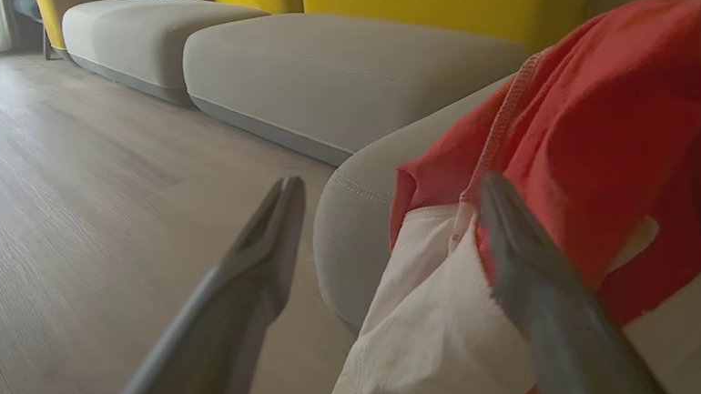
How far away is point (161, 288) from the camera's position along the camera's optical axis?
0.974m

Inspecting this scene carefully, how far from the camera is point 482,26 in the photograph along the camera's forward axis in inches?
52.80

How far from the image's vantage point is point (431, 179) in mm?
233

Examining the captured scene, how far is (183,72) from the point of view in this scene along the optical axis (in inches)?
65.29

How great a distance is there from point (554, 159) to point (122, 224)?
1223 millimetres

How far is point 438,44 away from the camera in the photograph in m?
1.135

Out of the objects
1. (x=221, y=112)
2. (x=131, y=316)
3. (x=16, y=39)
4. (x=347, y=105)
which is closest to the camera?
(x=131, y=316)

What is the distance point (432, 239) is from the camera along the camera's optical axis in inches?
9.06

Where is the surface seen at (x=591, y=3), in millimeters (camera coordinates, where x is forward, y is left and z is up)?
(1324, -797, 640)

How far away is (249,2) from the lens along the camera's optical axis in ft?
6.818

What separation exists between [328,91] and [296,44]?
228mm

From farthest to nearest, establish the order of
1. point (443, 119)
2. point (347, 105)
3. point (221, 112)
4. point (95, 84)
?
point (95, 84), point (221, 112), point (347, 105), point (443, 119)

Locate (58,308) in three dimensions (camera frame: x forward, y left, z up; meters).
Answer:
(0.949, 0.560, -0.210)

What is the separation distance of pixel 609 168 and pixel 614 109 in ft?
0.059

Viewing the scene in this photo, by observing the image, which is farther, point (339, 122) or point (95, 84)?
point (95, 84)

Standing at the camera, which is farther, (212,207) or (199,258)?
(212,207)

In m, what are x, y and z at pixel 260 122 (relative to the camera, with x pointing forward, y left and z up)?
(1.463, 0.290, 0.244)

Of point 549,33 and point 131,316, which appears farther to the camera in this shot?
point 549,33

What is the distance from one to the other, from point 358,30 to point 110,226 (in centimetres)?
85.0

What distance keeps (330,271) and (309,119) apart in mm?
687

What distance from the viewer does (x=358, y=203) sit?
0.590 m

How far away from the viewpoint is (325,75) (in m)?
1.164

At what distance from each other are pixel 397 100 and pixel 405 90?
0.117 feet
